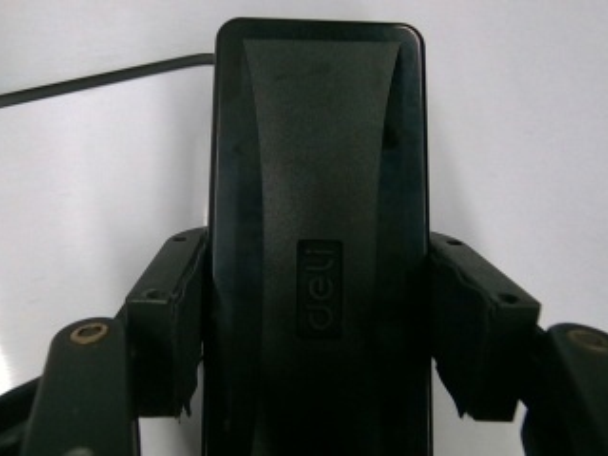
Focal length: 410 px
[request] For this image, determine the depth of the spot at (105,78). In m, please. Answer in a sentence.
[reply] The distance between the lens and the spot at (105,78) is 0.110 meters.
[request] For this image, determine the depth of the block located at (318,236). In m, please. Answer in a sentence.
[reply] The distance between the lens and the block located at (318,236) is 0.080 meters.
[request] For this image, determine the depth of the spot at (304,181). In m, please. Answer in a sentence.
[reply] The distance between the lens and the spot at (304,181) is 0.081 meters.
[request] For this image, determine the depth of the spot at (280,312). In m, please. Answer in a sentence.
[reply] The distance between the lens and the spot at (280,312) is 0.078 meters.
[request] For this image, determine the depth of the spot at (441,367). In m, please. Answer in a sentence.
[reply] The distance between the lens and the spot at (441,367) is 0.078 meters.
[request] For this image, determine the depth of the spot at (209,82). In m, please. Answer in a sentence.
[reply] The distance between the lens and the spot at (209,82) is 0.121 meters.
